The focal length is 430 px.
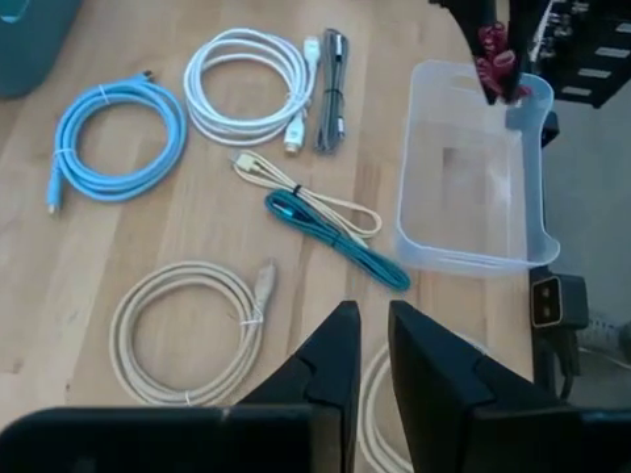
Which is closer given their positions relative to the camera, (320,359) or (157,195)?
(320,359)

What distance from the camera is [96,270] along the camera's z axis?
41.9 cm

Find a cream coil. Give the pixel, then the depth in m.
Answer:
[188,329], 0.399 m

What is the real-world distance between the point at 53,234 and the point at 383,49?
0.421 meters

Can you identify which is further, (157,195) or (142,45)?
(142,45)

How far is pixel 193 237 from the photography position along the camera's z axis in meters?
0.431

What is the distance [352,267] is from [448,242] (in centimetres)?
10.3

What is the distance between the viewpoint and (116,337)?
15.24 inches

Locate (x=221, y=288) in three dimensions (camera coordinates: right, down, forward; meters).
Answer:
(-0.088, 0.049, 0.403)

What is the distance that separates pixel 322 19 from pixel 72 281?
16.32 inches

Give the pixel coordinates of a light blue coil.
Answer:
[116,135]

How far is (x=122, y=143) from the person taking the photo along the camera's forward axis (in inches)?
18.42

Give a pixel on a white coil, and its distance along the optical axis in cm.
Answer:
(253, 86), 49.5 cm

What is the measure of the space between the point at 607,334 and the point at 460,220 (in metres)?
0.994

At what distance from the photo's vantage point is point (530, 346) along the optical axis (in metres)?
0.395

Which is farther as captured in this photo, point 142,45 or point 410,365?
point 142,45

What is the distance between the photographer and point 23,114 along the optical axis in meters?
0.479

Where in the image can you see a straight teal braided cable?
(335, 237)

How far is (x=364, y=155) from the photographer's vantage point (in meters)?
0.465

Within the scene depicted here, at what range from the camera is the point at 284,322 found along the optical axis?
0.402m

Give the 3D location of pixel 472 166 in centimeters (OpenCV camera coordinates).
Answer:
(17.3, -7.7, 46.2)
